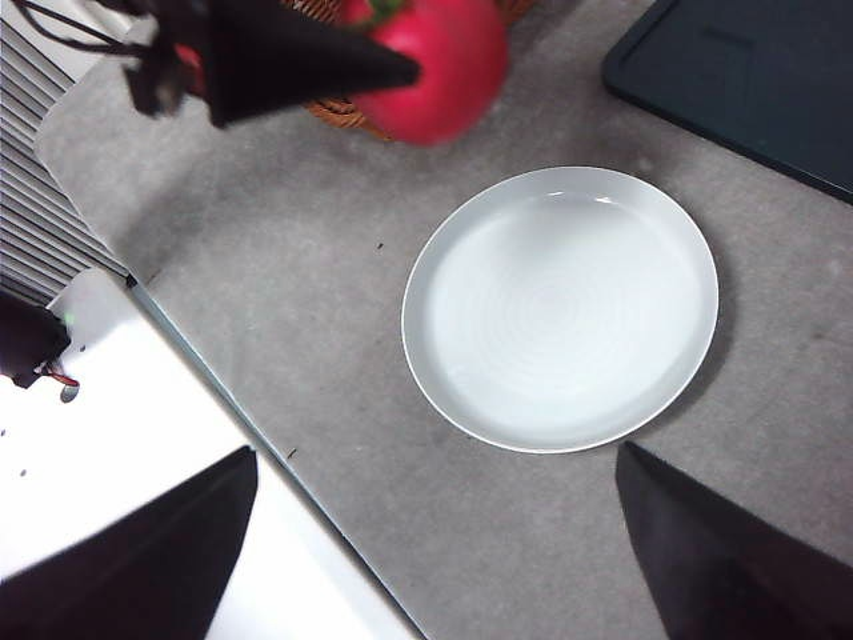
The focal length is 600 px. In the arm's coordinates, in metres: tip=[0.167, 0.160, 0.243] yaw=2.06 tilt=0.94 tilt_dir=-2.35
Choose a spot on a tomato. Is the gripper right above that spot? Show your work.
Tomato: pixel (435, 67)
Going straight down, the gripper lands at: (601, 577)
Gap right in the image ≈ -0.023 m
Gap up in the image ≈ 0.185 m
Image right, in the arm's axes = (cos(yaw), sin(yaw)) = (cos(2.06), sin(2.06)) = (-0.470, 0.883)
Image up, in the arm's axes = (-sin(yaw), cos(yaw)) = (-0.883, -0.470)
Move = gap right × image right + gap up × image up = -0.023 × (-0.470, 0.883) + 0.185 × (-0.883, -0.470) = (-0.153, -0.107) m
New position = tip + move = (0.167, 0.160) + (-0.153, -0.107) = (0.014, 0.053) m
Distance to move = √((-0.153)² + (-0.107)²) = 0.187 m
Lined up (within 0.02 m)? 0.187 ≥ 0.02, so no
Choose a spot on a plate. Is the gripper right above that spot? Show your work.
Plate: pixel (560, 308)
Going straight down, the gripper lands at: (601, 577)
Gap right in the image ≈ -0.004 m
Gap up in the image ≈ 0.150 m
Image right, in the arm's axes = (cos(yaw), sin(yaw)) = (cos(2.06), sin(2.06)) = (-0.470, 0.883)
Image up, in the arm's axes = (-sin(yaw), cos(yaw)) = (-0.883, -0.470)
Move = gap right × image right + gap up × image up = -0.004 × (-0.470, 0.883) + 0.150 × (-0.883, -0.470) = (-0.131, -0.074) m
New position = tip + move = (0.167, 0.160) + (-0.131, -0.074) = (0.036, 0.086) m
Distance to move = √((-0.131)² + (-0.074)²) = 0.150 m
Lined up (within 0.02 m)? 0.150 ≥ 0.02, so no
